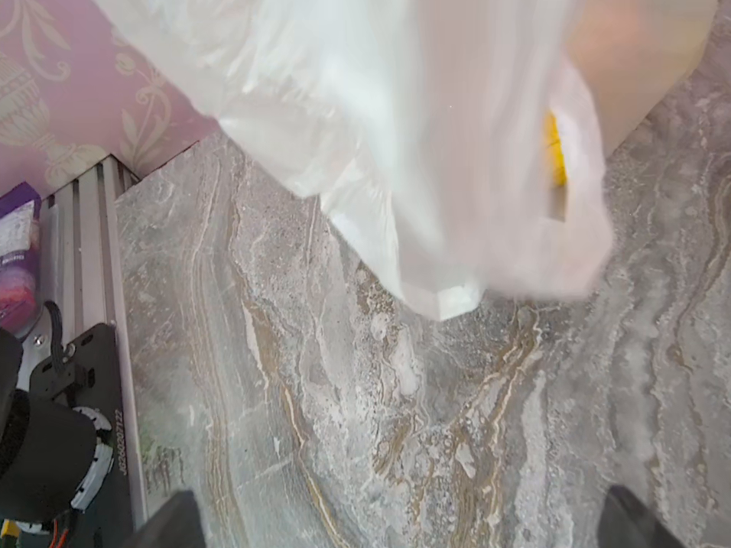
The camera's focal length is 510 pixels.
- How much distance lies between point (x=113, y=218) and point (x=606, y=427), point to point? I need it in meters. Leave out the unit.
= 0.450
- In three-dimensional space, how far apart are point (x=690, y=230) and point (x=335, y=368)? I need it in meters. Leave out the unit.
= 0.220
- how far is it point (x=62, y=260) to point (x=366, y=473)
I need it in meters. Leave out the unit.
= 0.370
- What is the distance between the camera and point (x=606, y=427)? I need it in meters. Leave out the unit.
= 0.251
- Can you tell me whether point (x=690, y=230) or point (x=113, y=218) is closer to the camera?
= point (x=690, y=230)
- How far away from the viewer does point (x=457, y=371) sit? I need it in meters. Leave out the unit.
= 0.295
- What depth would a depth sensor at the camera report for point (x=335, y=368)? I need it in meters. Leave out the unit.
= 0.328
